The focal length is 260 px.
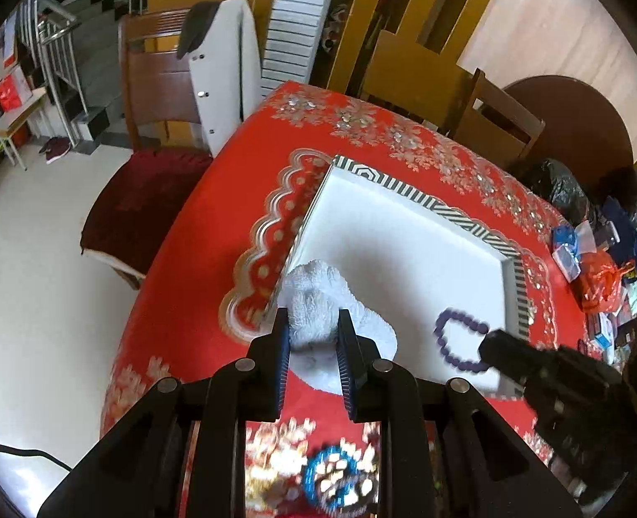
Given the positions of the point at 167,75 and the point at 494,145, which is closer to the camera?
the point at 167,75

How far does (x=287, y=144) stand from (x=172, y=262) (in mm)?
230

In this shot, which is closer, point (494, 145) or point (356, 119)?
point (356, 119)

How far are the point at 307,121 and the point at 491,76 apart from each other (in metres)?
1.003

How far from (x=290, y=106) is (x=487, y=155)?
821 millimetres

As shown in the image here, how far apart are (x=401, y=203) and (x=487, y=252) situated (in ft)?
0.548

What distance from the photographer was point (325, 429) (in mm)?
192

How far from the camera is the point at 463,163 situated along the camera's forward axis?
46.0 cm

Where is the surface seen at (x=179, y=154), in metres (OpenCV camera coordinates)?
(-0.446, -0.336, 0.693)

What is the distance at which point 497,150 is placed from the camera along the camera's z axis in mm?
756

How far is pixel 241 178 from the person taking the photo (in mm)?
297

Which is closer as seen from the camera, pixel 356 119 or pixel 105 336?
pixel 356 119

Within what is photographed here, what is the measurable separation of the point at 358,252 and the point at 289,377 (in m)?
0.151

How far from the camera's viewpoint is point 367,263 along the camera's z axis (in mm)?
278

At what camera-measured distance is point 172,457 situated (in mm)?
42

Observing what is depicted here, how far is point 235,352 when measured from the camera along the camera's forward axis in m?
0.207

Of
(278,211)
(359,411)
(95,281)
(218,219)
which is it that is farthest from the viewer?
(95,281)

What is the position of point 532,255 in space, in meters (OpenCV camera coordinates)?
(0.441, -0.006, 0.391)

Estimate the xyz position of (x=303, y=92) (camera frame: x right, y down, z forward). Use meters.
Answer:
(-0.028, -0.332, 0.436)

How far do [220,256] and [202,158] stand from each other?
615 millimetres

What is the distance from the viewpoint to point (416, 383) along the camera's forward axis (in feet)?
0.217

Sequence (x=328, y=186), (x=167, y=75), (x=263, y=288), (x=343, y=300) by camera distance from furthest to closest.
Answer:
(x=167, y=75), (x=328, y=186), (x=263, y=288), (x=343, y=300)

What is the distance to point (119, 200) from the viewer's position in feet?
1.850
